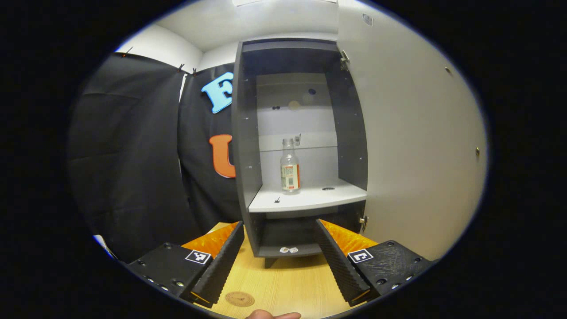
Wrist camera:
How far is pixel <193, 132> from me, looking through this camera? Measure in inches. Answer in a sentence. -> Along the camera's viewing axis, pixel <193, 132> is 30.3 in out.
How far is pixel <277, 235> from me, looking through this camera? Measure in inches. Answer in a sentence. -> Along the camera's viewing axis, pixel <277, 235> is 18.4 in out.
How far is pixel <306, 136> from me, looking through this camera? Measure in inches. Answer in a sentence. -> Along the camera's viewing axis, pixel <306, 136> is 23.1 in out.
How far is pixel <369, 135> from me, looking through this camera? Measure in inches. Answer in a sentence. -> Along the camera's viewing axis, pixel <369, 135> is 12.4 in out.
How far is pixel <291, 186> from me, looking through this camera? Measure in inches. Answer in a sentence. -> Along the camera's viewing axis, pixel <291, 186> is 16.8 in out.
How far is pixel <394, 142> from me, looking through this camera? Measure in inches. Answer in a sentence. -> Along the camera's viewing axis, pixel <394, 142> is 8.8 in out.
